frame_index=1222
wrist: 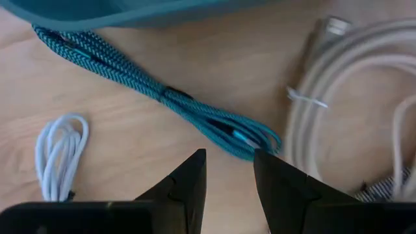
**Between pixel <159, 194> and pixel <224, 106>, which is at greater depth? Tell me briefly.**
Pixel <224, 106>, by depth.

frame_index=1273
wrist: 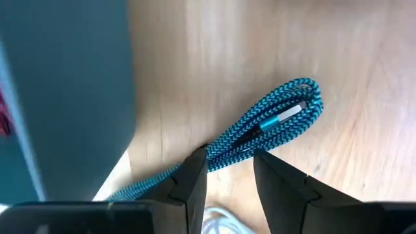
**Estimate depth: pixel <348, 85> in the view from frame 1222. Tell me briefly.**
Looks like 14.5cm.

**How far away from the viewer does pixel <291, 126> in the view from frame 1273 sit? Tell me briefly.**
Its depth is about 11.3cm.

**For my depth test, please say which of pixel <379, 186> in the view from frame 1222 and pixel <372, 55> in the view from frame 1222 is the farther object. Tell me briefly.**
pixel <379, 186> in the view from frame 1222

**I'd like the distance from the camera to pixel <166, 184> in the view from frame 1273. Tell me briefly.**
Around 6.8cm.

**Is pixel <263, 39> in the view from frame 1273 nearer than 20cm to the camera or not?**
Yes.

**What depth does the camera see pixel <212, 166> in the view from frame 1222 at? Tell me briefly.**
The depth is 16.6cm.

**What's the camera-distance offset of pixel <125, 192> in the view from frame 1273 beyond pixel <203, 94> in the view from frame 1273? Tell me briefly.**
Looks like 3.2cm.

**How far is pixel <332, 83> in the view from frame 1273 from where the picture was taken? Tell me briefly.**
11.1cm, roughly.

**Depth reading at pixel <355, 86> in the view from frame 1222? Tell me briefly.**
The camera is 14.5cm from pixel <355, 86> in the view from frame 1222.

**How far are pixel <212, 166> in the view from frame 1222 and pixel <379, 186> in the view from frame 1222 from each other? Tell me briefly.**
12.9cm

